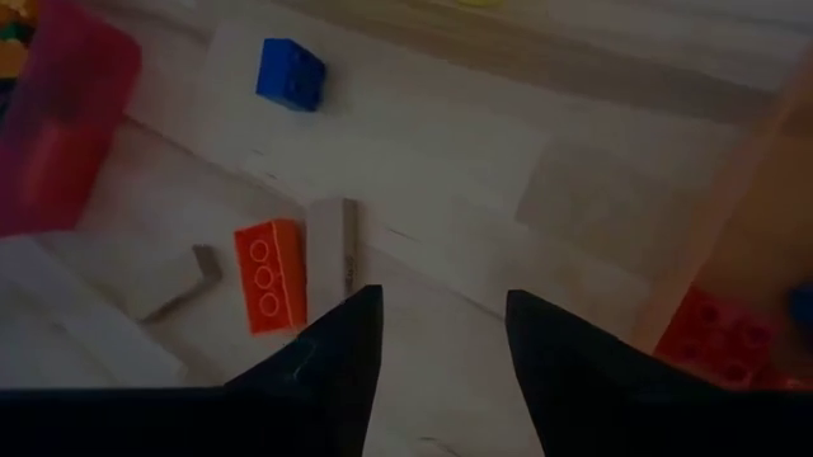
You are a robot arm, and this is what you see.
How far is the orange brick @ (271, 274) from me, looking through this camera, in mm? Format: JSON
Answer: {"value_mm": 238}
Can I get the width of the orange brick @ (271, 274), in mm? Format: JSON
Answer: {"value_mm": 39}
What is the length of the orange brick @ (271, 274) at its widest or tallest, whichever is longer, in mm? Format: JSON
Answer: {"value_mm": 63}
